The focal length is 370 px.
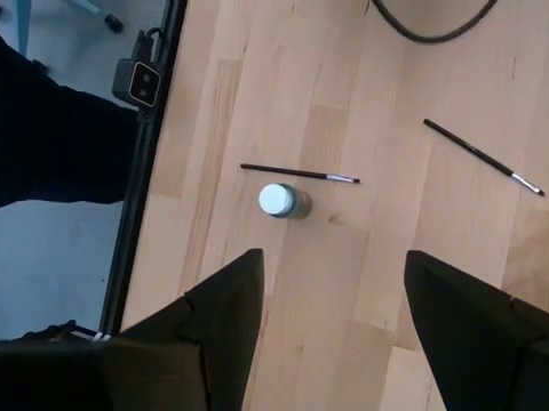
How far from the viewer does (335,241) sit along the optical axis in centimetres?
41.2

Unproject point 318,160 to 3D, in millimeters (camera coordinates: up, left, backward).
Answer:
(52, -51, -423)

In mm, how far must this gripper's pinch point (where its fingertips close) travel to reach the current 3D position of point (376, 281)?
310

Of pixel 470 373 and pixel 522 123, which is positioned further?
pixel 522 123

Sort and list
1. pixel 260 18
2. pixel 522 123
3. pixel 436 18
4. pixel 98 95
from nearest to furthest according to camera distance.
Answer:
pixel 522 123 → pixel 436 18 → pixel 260 18 → pixel 98 95

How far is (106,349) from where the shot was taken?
0.036 m

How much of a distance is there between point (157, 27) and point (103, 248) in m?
1.237

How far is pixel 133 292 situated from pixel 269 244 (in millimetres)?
194

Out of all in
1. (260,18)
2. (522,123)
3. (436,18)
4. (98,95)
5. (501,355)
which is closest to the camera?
(501,355)

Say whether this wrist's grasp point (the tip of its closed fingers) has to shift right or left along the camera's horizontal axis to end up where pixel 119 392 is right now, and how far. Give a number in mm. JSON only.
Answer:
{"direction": "left", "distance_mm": 35}

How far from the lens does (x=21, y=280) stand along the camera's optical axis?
1644 millimetres

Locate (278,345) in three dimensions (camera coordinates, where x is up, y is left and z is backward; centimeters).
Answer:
(-16.1, -0.5, -42.7)

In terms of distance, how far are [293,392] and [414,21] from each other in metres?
0.438

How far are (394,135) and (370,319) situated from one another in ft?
0.666

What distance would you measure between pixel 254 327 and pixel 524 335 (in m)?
0.059

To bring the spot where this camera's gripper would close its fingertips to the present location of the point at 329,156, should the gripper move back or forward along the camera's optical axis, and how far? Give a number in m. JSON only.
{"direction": "forward", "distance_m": 0.311}

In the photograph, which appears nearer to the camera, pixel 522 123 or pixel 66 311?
pixel 522 123

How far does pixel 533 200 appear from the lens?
35.4 centimetres

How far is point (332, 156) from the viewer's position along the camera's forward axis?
0.418 m

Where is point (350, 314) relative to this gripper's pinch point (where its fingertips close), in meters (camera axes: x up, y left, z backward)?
(-0.102, -0.065, -0.296)

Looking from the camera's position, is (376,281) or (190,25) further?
(190,25)

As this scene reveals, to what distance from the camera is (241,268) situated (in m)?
0.090

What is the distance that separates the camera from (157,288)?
0.479 meters

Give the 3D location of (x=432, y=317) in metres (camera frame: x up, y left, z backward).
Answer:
(-0.027, -0.038, -0.085)

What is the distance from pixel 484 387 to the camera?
0.066m

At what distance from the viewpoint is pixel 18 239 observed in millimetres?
1659

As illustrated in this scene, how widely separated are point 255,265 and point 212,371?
3.3 cm
